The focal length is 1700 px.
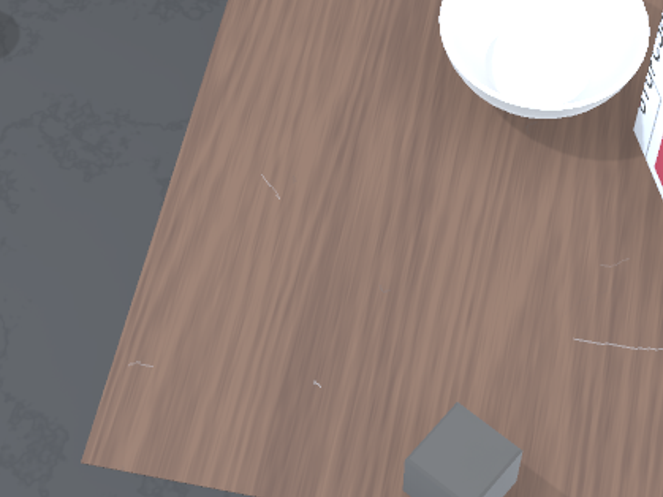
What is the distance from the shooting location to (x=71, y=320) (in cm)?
80.6

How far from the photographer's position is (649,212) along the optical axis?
0.83 metres

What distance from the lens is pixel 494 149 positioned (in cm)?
85.3

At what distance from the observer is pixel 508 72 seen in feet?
2.86

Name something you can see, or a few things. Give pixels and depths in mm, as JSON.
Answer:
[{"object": "cube", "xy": [461, 470], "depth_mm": 725}, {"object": "bowl", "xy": [543, 29], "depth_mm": 886}]

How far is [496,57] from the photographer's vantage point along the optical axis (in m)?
0.88

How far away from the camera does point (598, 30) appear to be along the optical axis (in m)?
0.88
